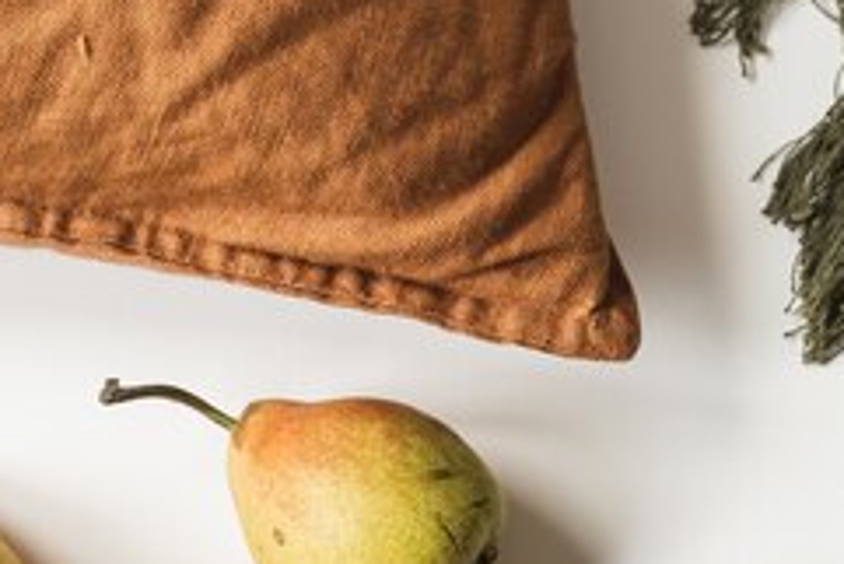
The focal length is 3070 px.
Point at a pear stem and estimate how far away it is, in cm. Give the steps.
Pixel: (173, 397)
Edges: (103, 387), (236, 422)
Size in pixels = √((236 - 103)² + (422 - 387)²) = 138 px
Actual size ≈ 3.4 cm
Depth = focal length · actual size / size in pixels = 3070 · 3.4 / 138 = 75.6 cm
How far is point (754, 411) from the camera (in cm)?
77.5
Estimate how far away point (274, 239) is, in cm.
72.1
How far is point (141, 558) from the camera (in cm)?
77.3
